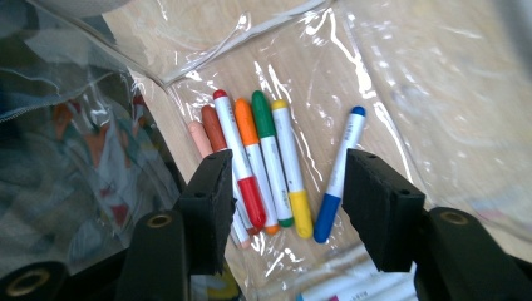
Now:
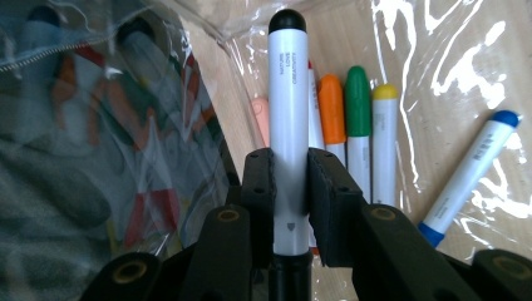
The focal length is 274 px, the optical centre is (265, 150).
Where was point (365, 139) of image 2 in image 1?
[272, 138]
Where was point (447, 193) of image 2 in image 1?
[336, 168]
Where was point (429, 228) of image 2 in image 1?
[330, 195]
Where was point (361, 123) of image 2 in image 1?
[267, 127]
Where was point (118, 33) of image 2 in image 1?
[82, 93]
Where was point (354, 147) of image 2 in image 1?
[265, 145]
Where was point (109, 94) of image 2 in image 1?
[76, 140]
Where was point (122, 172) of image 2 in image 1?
[89, 198]
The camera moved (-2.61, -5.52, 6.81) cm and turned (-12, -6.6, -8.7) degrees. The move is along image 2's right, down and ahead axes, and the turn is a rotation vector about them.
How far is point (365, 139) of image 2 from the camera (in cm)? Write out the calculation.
Match in image 1: (272, 138)
Lens distortion: small
Without the rotation = (272, 138) rotated by (12, 6.6, 8.7) degrees = (311, 83)
Disparity in y = 83 - 139 = -56 px
Pixels from centre = 83 - 150 = -67 px
Depth = (focal length * move down - pixels from centre * move ahead) / disparity = (274 * (-5.52) - (-67) * 6.81) / (-56) = (-1512.48 - (-456.27)) / (-56) = -1056.21 / (-56) = 18.9 cm
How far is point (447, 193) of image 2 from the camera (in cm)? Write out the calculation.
Match in image 1: (336, 168)
Lens distortion: small
Without the rotation = (336, 168) rotated by (12, 6.6, 8.7) degrees = (372, 124)
Disparity in x = 372 - 447 = -75 px
Pixels from centre = 372 - 265 = 107 px
Depth = (focal length * move right - pixels from centre * move ahead) / disparity = (274 * (-2.61) - 107 * 6.81) / (-75) = (-715.14 - 728.67) / (-75) = -1443.81 / (-75) = 19.3 cm
